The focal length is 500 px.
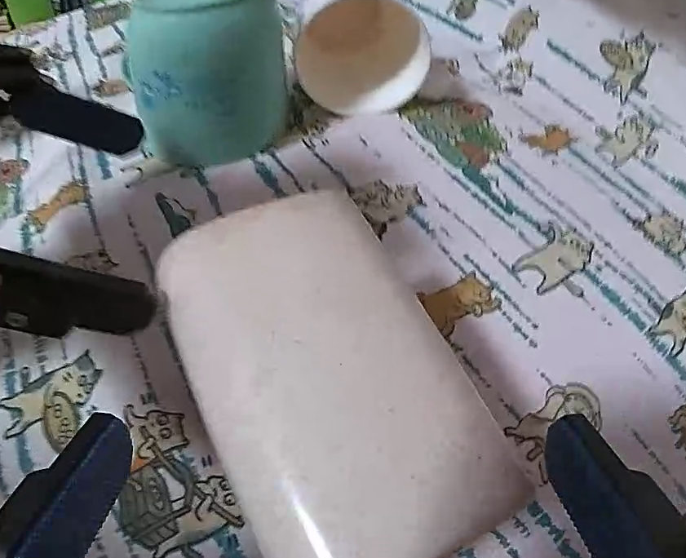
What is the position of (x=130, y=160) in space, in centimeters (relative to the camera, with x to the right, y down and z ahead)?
(-12.1, -6.7, 26.1)

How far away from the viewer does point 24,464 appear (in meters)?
0.15

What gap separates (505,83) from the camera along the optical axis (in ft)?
1.09

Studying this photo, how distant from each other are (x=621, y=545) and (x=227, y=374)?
9.4cm

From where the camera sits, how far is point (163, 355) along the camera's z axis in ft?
0.61

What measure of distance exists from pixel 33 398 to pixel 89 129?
0.11m

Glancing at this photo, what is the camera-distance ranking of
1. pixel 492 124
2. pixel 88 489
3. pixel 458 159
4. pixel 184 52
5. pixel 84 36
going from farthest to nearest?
1. pixel 84 36
2. pixel 492 124
3. pixel 458 159
4. pixel 184 52
5. pixel 88 489

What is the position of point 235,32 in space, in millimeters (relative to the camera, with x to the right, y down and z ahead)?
(-50, -116, 211)

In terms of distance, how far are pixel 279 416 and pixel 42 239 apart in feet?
0.61

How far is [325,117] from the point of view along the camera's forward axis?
0.29m

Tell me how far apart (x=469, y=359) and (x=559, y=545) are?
8.1 cm

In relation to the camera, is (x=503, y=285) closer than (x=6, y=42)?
Yes

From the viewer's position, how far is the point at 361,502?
100 millimetres

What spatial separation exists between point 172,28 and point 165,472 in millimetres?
190

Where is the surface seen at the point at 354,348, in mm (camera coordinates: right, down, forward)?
(3, 16, 118)

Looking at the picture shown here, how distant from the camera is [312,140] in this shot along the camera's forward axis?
0.28m

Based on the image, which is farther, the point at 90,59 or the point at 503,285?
the point at 90,59

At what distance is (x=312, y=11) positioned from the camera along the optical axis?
242 mm

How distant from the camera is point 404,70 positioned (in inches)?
11.31

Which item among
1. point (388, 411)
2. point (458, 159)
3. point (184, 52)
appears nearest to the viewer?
point (388, 411)

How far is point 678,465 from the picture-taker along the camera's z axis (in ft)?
0.52

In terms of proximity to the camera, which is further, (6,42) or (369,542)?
(6,42)

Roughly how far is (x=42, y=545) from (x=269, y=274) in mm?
84
